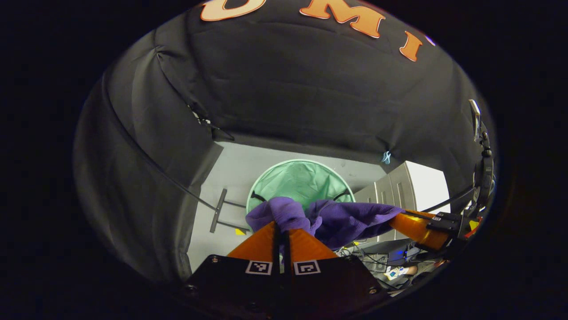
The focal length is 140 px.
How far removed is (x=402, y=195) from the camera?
44.7 centimetres

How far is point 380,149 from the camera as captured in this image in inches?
35.65

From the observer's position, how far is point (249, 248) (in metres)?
0.090

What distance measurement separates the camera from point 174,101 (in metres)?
0.506

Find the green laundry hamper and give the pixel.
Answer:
(300, 182)

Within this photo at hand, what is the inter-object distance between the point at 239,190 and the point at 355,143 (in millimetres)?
892

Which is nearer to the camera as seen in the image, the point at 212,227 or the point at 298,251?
the point at 298,251

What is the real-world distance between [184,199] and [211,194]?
197 millimetres

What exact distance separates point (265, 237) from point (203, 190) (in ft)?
3.036

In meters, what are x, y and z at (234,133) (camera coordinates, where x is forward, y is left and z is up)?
(0.938, 0.348, 0.231)

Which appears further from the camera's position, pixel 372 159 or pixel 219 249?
pixel 372 159

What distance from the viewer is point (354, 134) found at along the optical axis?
2.810 ft

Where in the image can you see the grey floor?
[230,169]

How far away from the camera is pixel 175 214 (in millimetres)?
597

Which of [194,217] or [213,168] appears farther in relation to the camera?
[213,168]

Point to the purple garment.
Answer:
(337, 220)

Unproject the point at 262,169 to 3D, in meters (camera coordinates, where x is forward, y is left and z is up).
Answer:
(0.966, 0.145, -0.055)

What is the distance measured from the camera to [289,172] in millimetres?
589

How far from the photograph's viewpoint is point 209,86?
1.932 feet

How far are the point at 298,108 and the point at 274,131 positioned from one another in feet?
0.830
